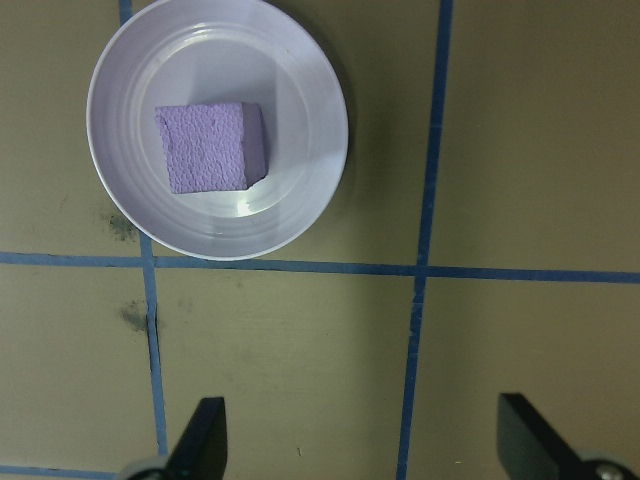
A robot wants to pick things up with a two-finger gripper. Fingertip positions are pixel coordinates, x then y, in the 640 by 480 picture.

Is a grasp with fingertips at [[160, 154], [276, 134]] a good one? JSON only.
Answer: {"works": true}

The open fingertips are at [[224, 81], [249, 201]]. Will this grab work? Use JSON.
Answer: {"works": true}

